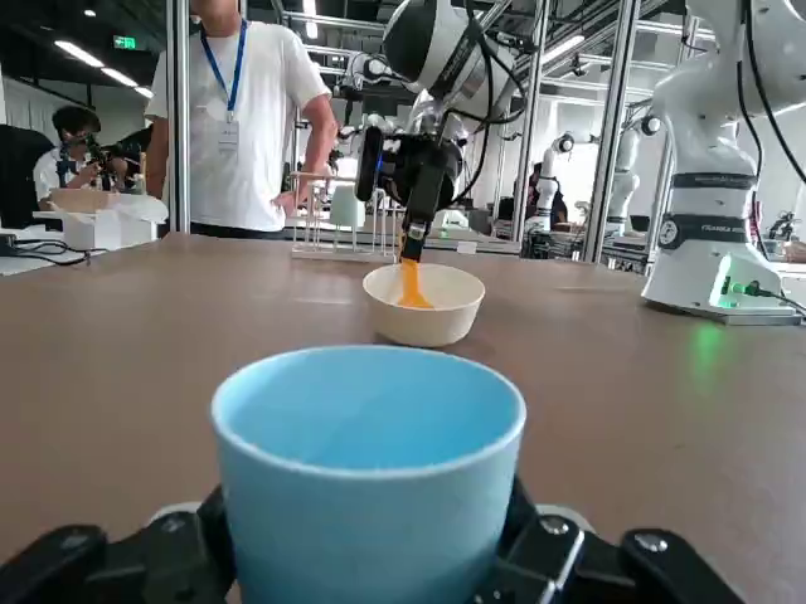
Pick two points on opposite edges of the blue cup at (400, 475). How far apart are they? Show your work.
Real size ≈ 5.8 cm
Edges: (222, 475), (513, 475)
Size in pixels = 513 − 222 = 291 px
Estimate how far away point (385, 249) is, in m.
1.188
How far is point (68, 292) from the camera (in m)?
0.567
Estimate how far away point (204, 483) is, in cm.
22.1
